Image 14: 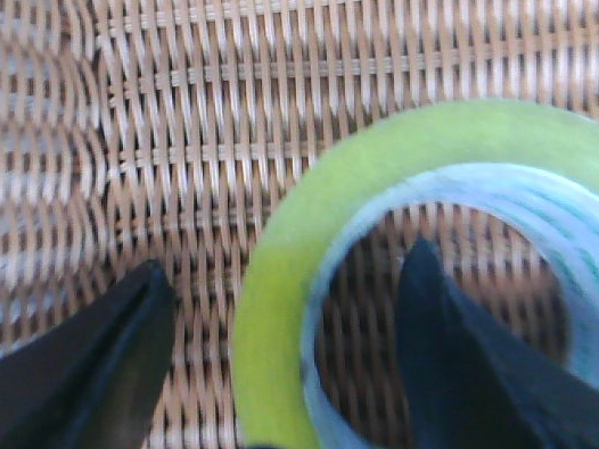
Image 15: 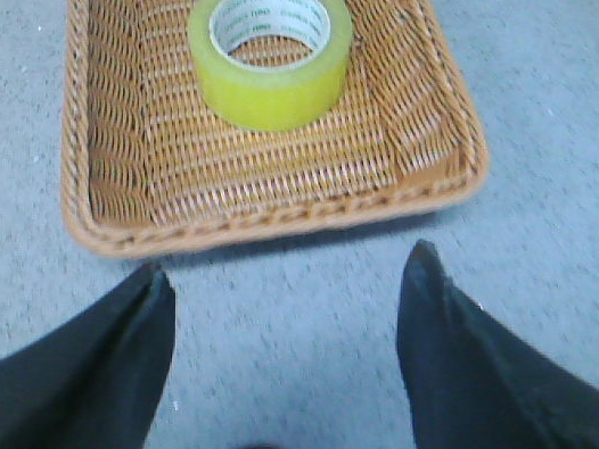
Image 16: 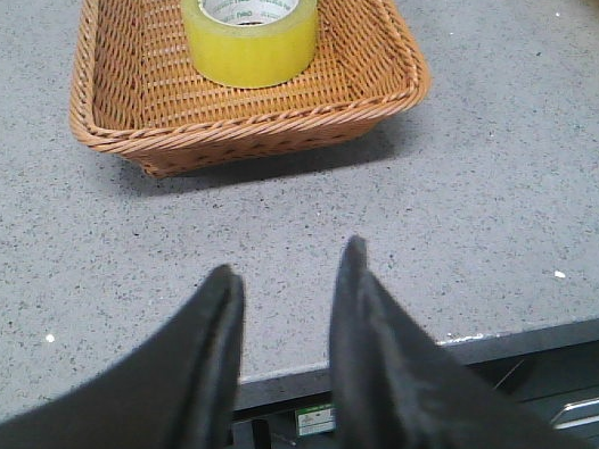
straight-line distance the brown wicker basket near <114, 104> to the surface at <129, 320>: 6 inches
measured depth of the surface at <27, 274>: 15 inches
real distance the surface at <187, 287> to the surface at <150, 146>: 4 inches
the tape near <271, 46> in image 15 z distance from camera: 17 inches
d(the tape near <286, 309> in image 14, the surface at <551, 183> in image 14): 3 inches
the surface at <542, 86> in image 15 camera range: 17 inches
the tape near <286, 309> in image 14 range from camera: 5 inches
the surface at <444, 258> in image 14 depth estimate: 7 inches
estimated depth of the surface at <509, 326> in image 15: 14 inches
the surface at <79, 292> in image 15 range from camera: 14 inches
